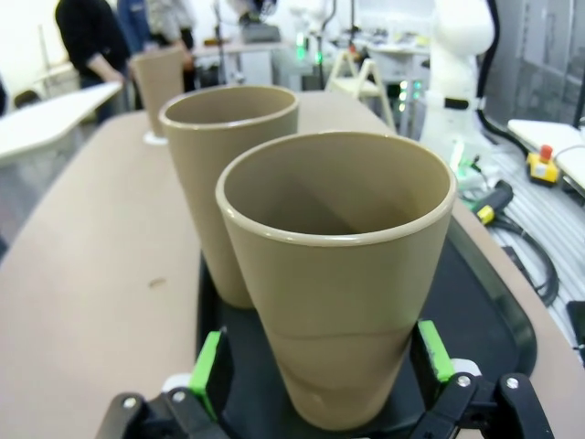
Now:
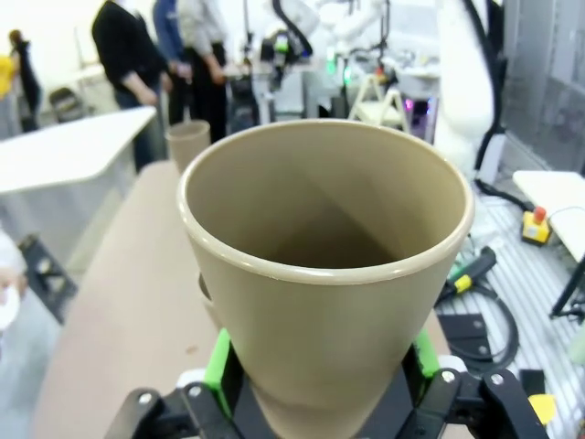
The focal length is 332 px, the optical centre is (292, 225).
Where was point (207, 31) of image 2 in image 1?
[175, 16]
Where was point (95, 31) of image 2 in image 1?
[58, 14]
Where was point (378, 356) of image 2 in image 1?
on the gripper
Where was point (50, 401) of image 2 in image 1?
out of view
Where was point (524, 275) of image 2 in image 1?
[542, 213]
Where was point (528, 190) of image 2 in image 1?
[527, 135]
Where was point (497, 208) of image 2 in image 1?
[498, 155]
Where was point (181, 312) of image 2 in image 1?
[143, 241]
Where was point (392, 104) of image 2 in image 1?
[368, 78]
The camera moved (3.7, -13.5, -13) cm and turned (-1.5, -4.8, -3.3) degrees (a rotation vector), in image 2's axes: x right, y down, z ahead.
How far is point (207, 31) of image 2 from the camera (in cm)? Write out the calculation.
In image 1: (175, 16)
Lens distortion: too large to triangulate
Estimated depth ≈ 177.9 cm
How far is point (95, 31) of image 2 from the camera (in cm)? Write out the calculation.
In image 1: (58, 14)
Lens distortion: too large to triangulate
Estimated depth ≈ 123.9 cm
